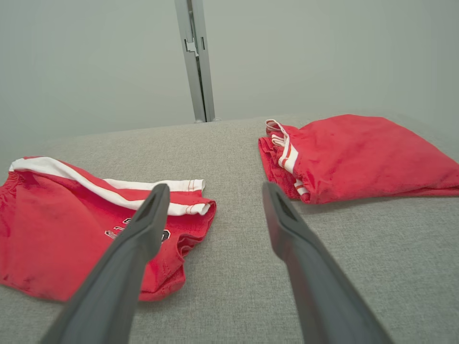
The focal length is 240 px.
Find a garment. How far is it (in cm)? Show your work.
Position in the image: (353, 156)
Opposite edges: (263, 162), (443, 153)
Span in pixels = √((443 - 263)² + (162 - 153)²) = 180 px
Actual span ≈ 21.6 cm
Distance = focal length × actual span / span in pixels = 240 × 21.6 / 180 = 28.8 cm
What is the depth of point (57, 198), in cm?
25.4
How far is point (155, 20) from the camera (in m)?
0.719
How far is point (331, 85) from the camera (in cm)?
78.1
